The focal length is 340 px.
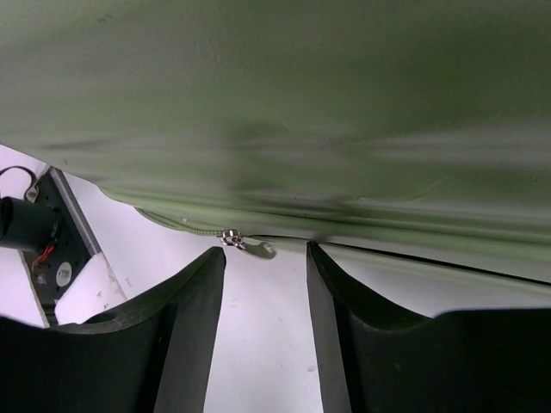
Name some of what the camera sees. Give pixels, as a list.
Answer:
- green shell (300, 103)

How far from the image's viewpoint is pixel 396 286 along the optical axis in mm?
231

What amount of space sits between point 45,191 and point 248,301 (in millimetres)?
390

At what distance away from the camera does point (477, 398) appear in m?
0.029

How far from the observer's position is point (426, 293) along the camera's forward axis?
0.220 m

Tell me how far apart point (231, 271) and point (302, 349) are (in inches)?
3.61

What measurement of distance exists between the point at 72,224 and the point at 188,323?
42.8cm

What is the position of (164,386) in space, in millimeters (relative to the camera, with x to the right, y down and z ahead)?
(-23, 35, 67)

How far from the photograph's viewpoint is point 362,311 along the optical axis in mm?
76

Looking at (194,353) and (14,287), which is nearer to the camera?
(194,353)

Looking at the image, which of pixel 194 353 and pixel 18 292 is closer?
pixel 194 353

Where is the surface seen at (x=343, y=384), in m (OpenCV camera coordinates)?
(0.012, 0.032, 0.063)

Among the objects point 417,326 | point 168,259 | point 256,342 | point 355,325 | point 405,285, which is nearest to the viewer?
point 417,326

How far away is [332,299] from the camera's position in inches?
3.38

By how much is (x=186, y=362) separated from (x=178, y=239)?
0.269 metres

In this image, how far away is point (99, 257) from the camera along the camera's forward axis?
1.299ft

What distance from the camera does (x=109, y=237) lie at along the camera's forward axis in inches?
15.68

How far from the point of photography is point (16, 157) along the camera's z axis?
1.869 ft
